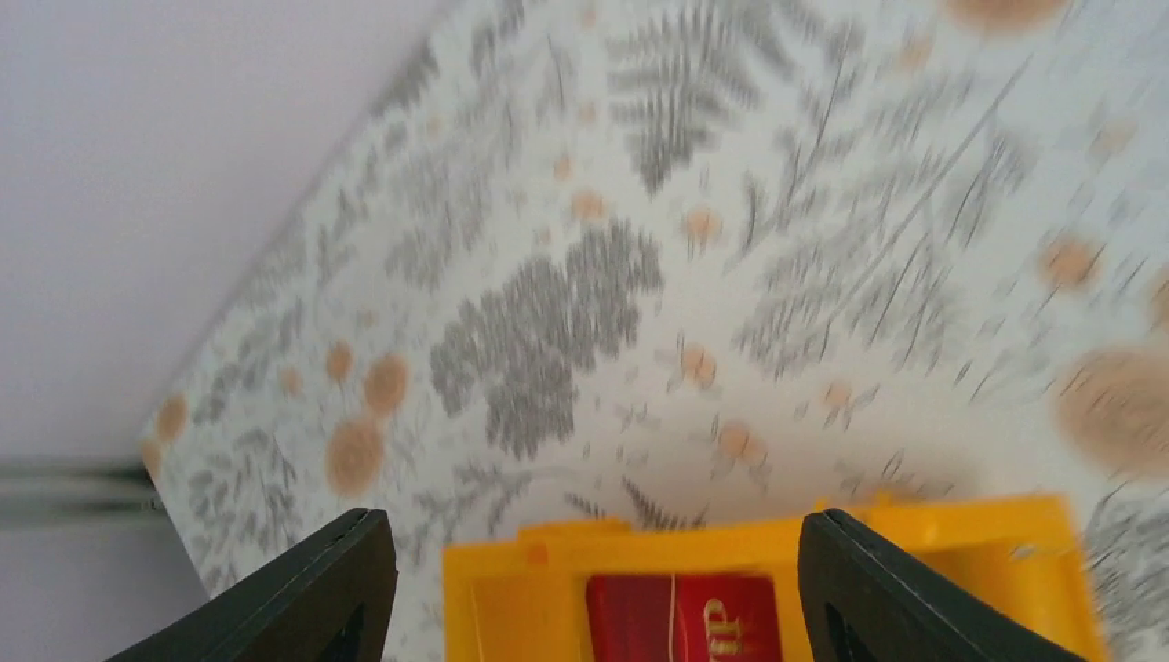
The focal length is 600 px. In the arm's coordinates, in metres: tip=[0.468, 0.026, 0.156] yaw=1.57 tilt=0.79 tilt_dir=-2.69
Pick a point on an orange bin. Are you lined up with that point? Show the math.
Orange bin: pixel (1000, 544)
Where the gripper would land if it went straight down: (713, 520)
Gap right in the picture: about 0.069 m
Gap up in the picture: about -0.007 m
Picture right, in the arm's axes = (cos(yaw), sin(yaw)) = (cos(1.57), sin(1.57)) = (0.001, 1.000)
Picture up, in the arm's axes = (-sin(yaw), cos(yaw)) = (-1.000, 0.001)
Move = gap right * picture right + gap up * picture up = 0.069 * (0.001, 1.000) + (-0.007) * (-1.000, 0.001) = (0.007, 0.069) m
Goal = tip + move = (0.468, 0.026) + (0.007, 0.069) = (0.475, 0.095) m
Distance to move = sqrt(0.007^2 + 0.069^2) = 0.069 m
Lined up (within 0.02 m)? 0.069 >= 0.02, so no
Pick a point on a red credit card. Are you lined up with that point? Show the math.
Red credit card: pixel (663, 617)
Where the gripper would land if it went straight down: (713, 520)
Gap right in the picture: about -0.033 m
Gap up in the picture: about -0.035 m
Picture right, in the arm's axes = (cos(yaw), sin(yaw)) = (cos(1.57), sin(1.57)) = (0.001, 1.000)
Picture up, in the arm's axes = (-sin(yaw), cos(yaw)) = (-1.000, 0.001)
Move = gap right * picture right + gap up * picture up = -0.033 * (0.001, 1.000) + (-0.035) * (-1.000, 0.001) = (0.035, -0.033) m
Goal = tip + move = (0.468, 0.026) + (0.035, -0.033) = (0.503, -0.007) m
Distance to move = sqrt(0.035^2 + (-0.033)^2) = 0.048 m
Lined up (within 0.02 m)? 0.048 >= 0.02, so no
